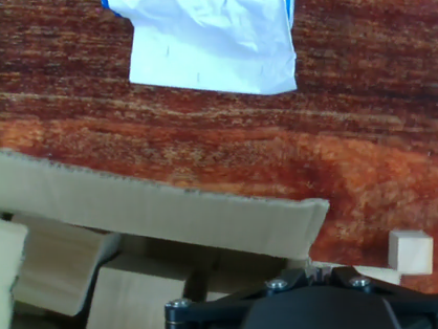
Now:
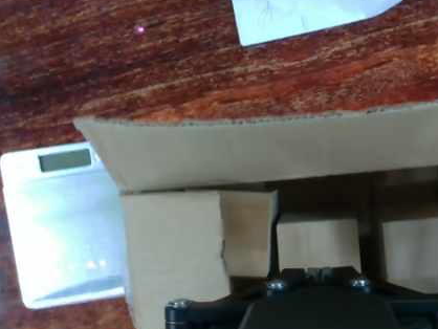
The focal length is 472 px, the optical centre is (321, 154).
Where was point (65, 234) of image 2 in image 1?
out of view
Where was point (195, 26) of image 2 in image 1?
[88, 49]
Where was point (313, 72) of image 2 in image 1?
[195, 128]
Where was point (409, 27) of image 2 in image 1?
[297, 114]
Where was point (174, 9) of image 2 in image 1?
[72, 27]
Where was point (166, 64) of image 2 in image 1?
[47, 76]
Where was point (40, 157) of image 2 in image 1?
out of view
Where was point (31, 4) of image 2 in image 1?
out of view
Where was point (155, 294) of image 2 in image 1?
out of view
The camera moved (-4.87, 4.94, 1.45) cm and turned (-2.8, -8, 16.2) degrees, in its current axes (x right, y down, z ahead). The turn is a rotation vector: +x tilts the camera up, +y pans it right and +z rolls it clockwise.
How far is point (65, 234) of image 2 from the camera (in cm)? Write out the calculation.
Same point in image 1: out of view, so can't triangulate
Estimated depth ≈ 38.7 cm
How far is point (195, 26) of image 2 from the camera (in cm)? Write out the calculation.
Same point in image 1: (88, 49)
Lens distortion: small
With the camera's turn undone = (88, 49) rotated by (2.8, 8, -16.2) degrees = (141, 89)
Shift in y = 89 - 26 = 63 px
Pixels from centre = 89 - 154 = -65 px
Depth = (focal length * move down - pixels from centre * move ahead) / shift = (472 * 4.94 - (-65) * 1.45) / 63 = (2331.68 - (-94.25)) / 63 = 2425.93 / 63 = 38.5 cm
